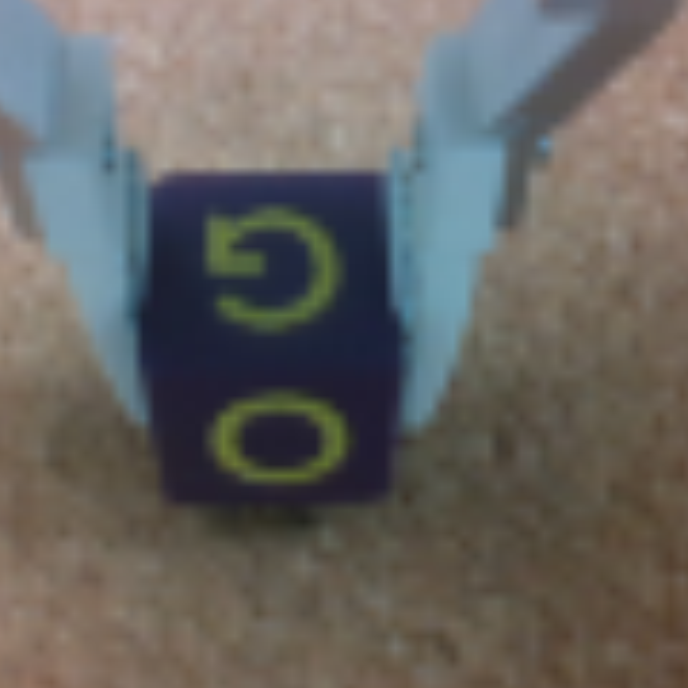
<question>From the camera, how far is the purple block @ 269,349? A rough figure will do. Answer in a sentence.</question>
<answer>It's 166 millimeters away.</answer>
<question>What margin of depth does the spot at 200,154 have over the spot at 338,521? A rough figure will do. Tell me briefly.</question>
<answer>Just about 52 millimeters.</answer>
<question>Is the spot at 498,349 nearer the camera than the spot at 223,407, or is it the reverse? Tell me briefly.</question>
<answer>The spot at 223,407.</answer>
